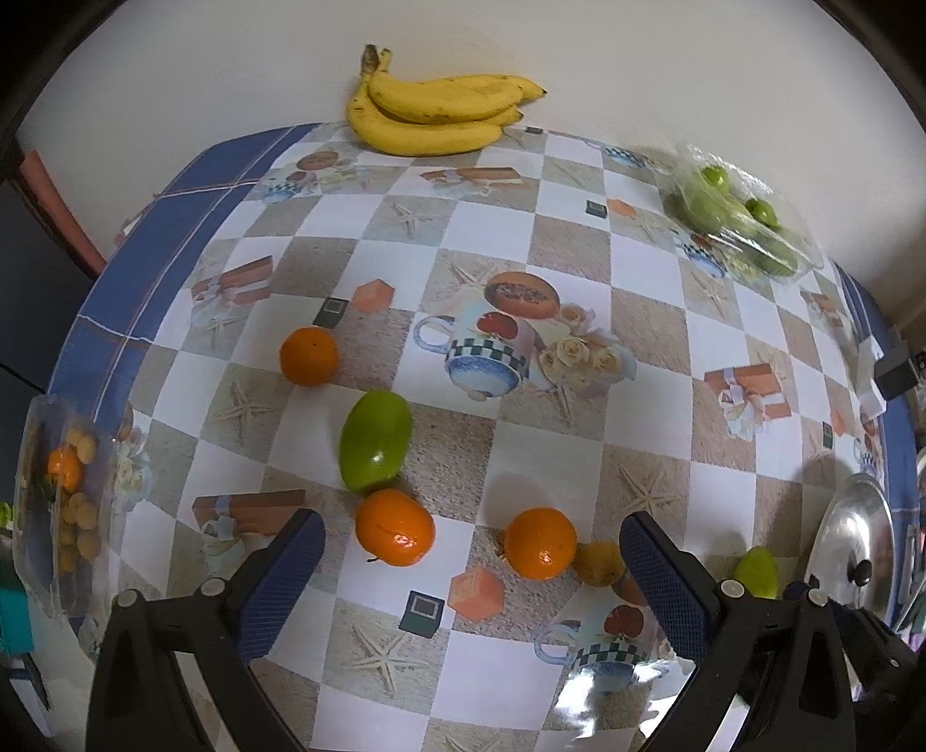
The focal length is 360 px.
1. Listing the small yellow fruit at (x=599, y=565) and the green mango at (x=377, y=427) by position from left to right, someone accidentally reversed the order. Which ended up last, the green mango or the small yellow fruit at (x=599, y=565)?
the green mango
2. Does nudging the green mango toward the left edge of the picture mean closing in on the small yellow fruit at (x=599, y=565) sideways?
no
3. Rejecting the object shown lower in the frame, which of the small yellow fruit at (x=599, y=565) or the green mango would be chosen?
the green mango
